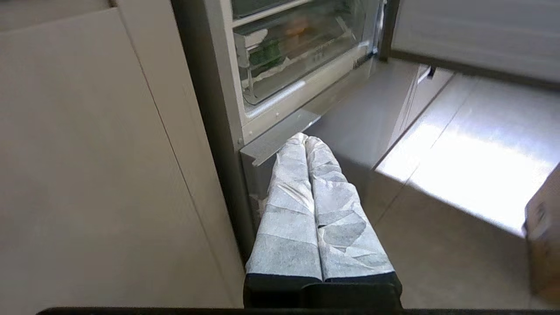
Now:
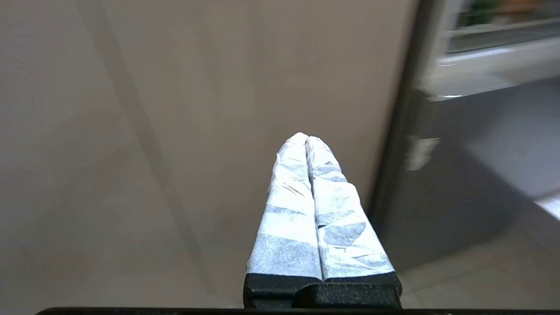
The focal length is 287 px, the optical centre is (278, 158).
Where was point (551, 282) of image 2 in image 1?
[529, 284]
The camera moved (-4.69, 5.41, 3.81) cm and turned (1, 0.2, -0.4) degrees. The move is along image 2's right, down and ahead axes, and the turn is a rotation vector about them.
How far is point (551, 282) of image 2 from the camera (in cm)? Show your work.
Same point in image 1: (529, 284)
Lens distortion: too large to triangulate
Depth ≈ 104.5 cm
